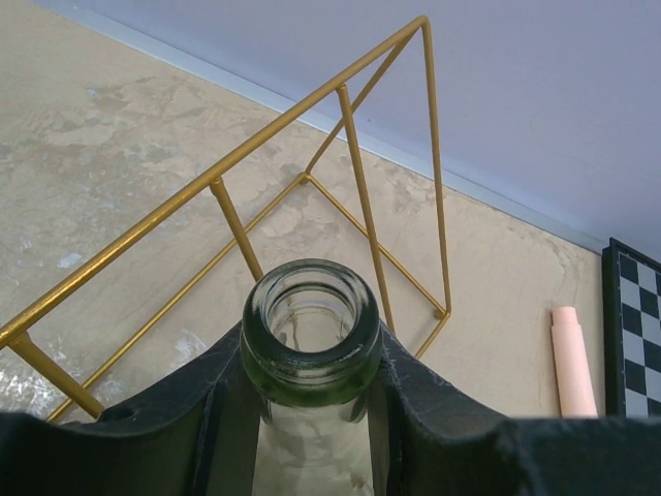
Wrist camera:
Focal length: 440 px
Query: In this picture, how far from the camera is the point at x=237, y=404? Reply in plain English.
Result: From the viewpoint of this photo, the point at x=237, y=404 is 10.0 centimeters away.
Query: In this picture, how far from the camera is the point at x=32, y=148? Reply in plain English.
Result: From the viewpoint of this photo, the point at x=32, y=148 is 34.8 centimeters away.
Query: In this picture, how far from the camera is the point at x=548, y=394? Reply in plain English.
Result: From the viewpoint of this photo, the point at x=548, y=394 is 47.3 centimeters away.
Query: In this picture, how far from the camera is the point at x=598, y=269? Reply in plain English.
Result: From the viewpoint of this photo, the point at x=598, y=269 is 57.5 centimeters away.
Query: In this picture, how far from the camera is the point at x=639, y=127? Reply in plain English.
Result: From the viewpoint of this photo, the point at x=639, y=127 is 43.5 centimeters away.
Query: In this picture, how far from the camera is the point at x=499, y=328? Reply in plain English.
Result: From the viewpoint of this photo, the point at x=499, y=328 is 47.5 centimeters away.
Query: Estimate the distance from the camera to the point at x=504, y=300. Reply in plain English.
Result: Looking through the camera, the point at x=504, y=300 is about 49.1 centimeters away.
